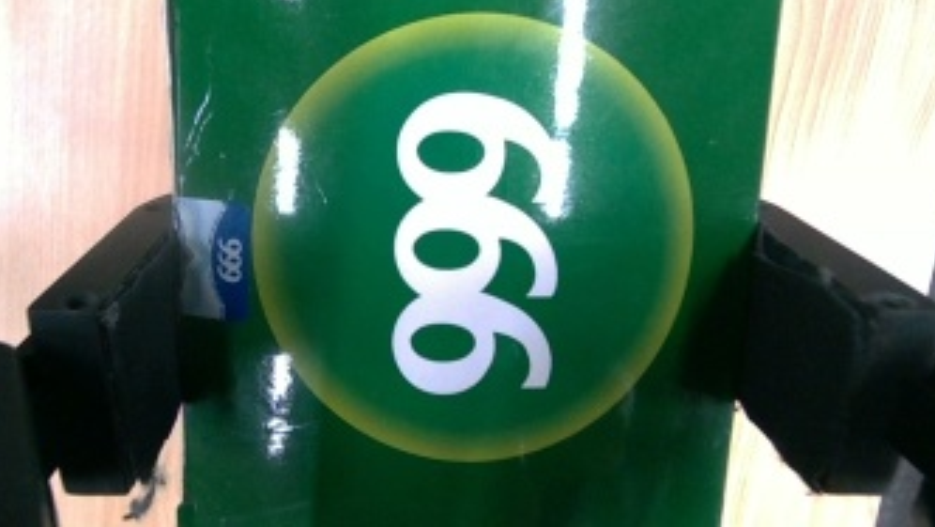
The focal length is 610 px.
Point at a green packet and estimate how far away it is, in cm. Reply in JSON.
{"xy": [471, 46], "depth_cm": 7.0}
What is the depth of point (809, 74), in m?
0.369
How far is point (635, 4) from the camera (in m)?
0.070
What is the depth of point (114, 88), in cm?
31.6
